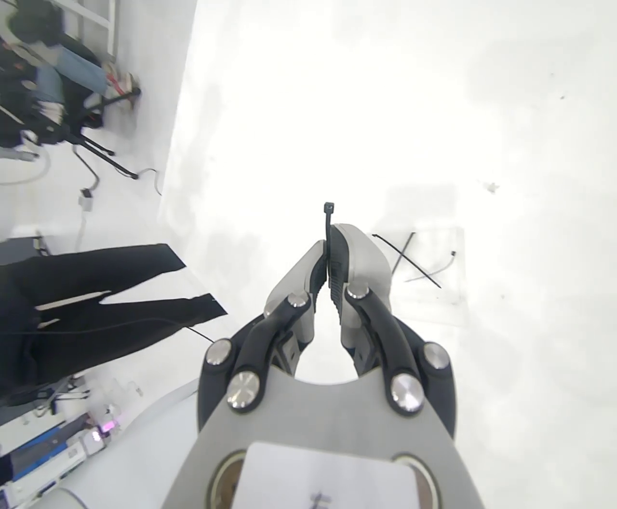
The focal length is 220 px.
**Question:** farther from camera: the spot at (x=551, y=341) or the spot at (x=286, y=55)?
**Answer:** Comparing the spot at (x=551, y=341) with the spot at (x=286, y=55), the object at greater depth is the spot at (x=286, y=55).

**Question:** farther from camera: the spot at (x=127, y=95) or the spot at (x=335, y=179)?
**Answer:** Comparing the spot at (x=127, y=95) with the spot at (x=335, y=179), the object at greater depth is the spot at (x=127, y=95).

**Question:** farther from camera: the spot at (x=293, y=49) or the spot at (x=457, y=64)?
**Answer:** Comparing the spot at (x=293, y=49) with the spot at (x=457, y=64), the object at greater depth is the spot at (x=293, y=49).

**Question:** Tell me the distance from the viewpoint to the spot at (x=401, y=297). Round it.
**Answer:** The distance from the camera to the spot at (x=401, y=297) is 26 centimeters.

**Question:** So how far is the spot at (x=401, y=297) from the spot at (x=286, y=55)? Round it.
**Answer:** From the spot at (x=401, y=297) to the spot at (x=286, y=55) it is 35 centimeters.

